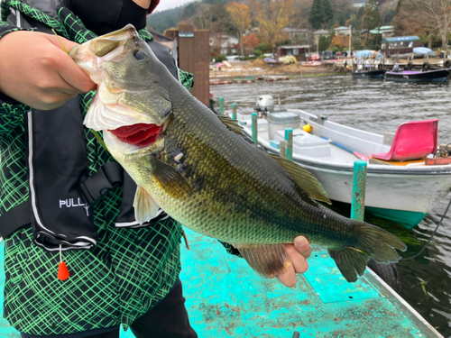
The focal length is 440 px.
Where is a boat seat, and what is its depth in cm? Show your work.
Location: (412, 141)
Endpoints: (373, 158), (437, 126)
Apparent size = sqrt((437 - 373)^2 + (158 - 126)^2) = 72 px
Real size: about 50.0 cm
Distance from the camera = focal length * real size / apparent size = 440 * 50.0 / 72 = 305.6 cm
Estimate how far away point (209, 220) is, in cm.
128.8
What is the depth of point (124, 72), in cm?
123.3
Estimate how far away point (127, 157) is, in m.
1.244
